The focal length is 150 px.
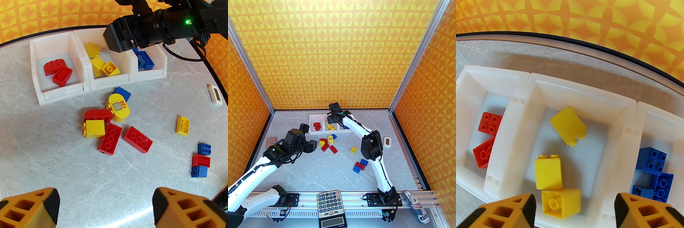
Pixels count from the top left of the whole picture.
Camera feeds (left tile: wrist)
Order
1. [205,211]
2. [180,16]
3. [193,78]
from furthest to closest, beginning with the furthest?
[193,78]
[180,16]
[205,211]

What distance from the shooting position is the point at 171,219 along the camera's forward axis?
5.9cm

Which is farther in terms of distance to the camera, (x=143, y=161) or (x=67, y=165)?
(x=143, y=161)

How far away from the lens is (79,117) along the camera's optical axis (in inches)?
13.45

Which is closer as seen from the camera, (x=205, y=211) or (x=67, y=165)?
(x=205, y=211)

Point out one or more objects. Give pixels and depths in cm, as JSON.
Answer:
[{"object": "yellow brick", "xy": [183, 126], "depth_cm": 38.1}, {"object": "grey marbled table", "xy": [27, 156], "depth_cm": 27.6}, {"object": "blue-red-blue trio", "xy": [201, 160], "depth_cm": 35.4}]

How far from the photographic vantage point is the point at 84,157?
1.013 feet

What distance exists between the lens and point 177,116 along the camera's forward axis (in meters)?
0.415

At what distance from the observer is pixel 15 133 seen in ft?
0.942

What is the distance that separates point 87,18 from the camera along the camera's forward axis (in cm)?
47.3

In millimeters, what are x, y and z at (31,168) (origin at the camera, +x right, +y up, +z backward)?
(-175, -116, -268)

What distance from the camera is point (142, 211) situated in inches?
11.28

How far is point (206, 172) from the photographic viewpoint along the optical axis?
33.2 centimetres

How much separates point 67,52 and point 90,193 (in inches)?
15.12

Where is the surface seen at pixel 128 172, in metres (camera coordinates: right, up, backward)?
(0.034, -0.131, -0.318)

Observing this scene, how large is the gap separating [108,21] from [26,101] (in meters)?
0.445

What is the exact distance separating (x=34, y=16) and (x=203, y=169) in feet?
2.339

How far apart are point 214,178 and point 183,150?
0.594ft
